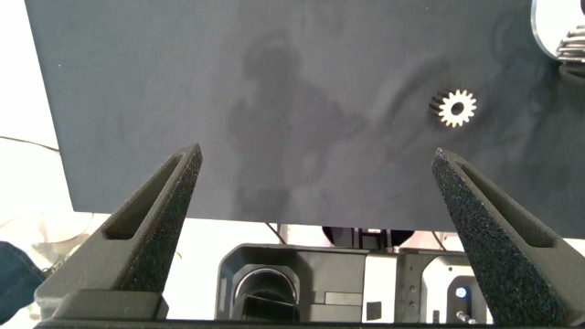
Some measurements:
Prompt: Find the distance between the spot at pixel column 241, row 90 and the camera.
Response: The estimated depth of the spot at pixel column 241, row 90 from the camera is 13.4 in.

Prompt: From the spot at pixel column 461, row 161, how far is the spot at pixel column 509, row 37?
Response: Straight-line distance, the spot at pixel column 461, row 161 to the spot at pixel column 509, row 37: 12.4 in.

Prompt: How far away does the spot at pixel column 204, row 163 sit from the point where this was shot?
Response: Measured from the camera, the spot at pixel column 204, row 163 is 14.5 in away.

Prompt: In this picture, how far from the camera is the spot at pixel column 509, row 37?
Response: The depth of the spot at pixel column 509, row 37 is 13.0 in.

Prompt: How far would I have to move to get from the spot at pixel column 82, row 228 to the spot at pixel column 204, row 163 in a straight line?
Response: Going straight from the spot at pixel column 82, row 228 to the spot at pixel column 204, row 163 covers 47.0 in.

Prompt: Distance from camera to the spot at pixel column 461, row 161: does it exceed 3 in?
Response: Yes.

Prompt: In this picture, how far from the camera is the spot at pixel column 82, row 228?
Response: The camera sees the spot at pixel column 82, row 228 at a depth of 48.7 in.

